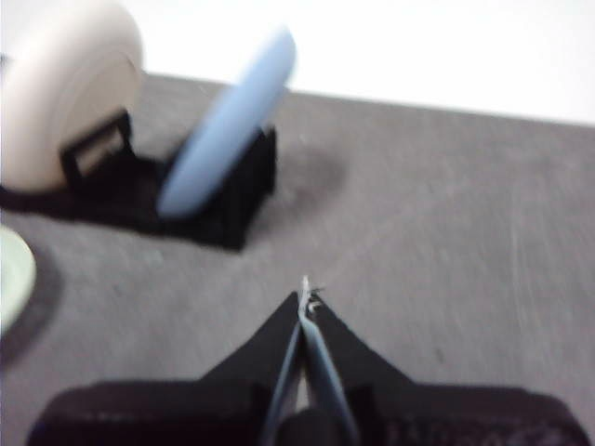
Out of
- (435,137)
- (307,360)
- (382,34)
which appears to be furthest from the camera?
(382,34)

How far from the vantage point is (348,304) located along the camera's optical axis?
33.6 cm

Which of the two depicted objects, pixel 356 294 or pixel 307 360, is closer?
pixel 307 360

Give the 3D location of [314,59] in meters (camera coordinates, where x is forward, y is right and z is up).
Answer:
(0.706, 0.016, 0.273)

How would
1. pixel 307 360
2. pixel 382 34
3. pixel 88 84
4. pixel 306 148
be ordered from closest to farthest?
pixel 307 360, pixel 88 84, pixel 306 148, pixel 382 34

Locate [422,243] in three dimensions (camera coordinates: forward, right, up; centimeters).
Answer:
(40.6, 11.4, -2.2)

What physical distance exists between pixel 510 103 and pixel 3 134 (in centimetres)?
68.6

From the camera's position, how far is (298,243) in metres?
0.397

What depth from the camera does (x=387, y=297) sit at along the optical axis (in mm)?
344

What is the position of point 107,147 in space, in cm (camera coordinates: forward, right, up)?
(44.3, -20.8, 7.8)

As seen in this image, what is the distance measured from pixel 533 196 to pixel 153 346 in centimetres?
43.3

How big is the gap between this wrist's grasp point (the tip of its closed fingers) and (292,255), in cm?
24.9

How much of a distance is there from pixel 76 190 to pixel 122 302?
0.459 feet

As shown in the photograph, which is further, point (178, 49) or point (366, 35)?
point (178, 49)

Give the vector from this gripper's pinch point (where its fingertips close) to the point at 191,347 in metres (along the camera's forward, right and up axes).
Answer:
(0.160, -0.079, -0.063)

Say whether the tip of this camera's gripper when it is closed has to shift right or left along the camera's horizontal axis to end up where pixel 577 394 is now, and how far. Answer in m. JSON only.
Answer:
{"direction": "right", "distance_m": 0.183}

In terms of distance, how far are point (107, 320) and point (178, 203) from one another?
0.329 ft

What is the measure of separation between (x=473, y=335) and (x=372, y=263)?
0.103 meters

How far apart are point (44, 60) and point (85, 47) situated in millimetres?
37

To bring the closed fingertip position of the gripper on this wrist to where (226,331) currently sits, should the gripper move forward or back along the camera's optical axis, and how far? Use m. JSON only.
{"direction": "forward", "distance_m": 0.174}

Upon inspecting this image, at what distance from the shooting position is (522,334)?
0.321 meters

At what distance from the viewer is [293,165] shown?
52.1 centimetres

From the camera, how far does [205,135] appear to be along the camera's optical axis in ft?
0.923

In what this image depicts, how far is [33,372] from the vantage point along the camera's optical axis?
0.271m

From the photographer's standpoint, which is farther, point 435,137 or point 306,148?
point 435,137

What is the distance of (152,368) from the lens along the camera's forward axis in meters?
0.278

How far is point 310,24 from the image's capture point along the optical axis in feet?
2.218
